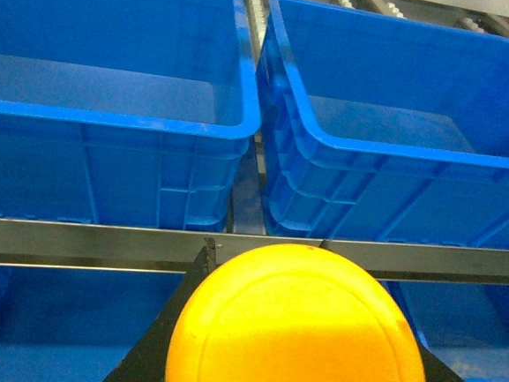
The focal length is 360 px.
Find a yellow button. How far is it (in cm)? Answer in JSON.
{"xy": [295, 316], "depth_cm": 6.4}
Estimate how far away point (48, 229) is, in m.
0.354
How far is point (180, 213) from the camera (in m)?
0.360
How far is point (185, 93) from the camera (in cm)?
55.7
